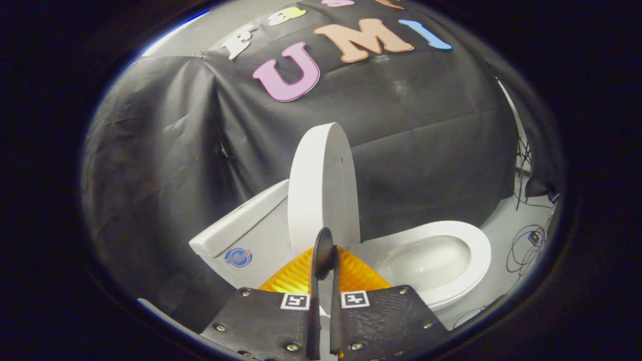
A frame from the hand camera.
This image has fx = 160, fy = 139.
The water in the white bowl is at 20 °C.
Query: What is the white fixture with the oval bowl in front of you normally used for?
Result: Disposing of human waste.
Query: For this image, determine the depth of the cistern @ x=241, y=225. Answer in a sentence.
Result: As far as I can tell, the cistern @ x=241, y=225 is 24.5cm from the camera.
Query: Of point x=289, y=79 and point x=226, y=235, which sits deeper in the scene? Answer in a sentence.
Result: Ranking point x=289, y=79 and point x=226, y=235 by depth, the farther comes out as point x=289, y=79.
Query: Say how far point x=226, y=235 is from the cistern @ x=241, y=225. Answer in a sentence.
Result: The 3D distance between point x=226, y=235 and the cistern @ x=241, y=225 comes to 3.5cm.
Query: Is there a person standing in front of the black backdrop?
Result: No, nobody is standing in front of the backdrop.
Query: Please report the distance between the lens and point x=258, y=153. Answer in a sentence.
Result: Looking through the camera, point x=258, y=153 is about 61.8cm away.
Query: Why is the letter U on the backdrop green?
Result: The letter U isn't green; it's pinkish purple.
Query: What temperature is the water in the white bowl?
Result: The water in the white bowl is at 20 °C.
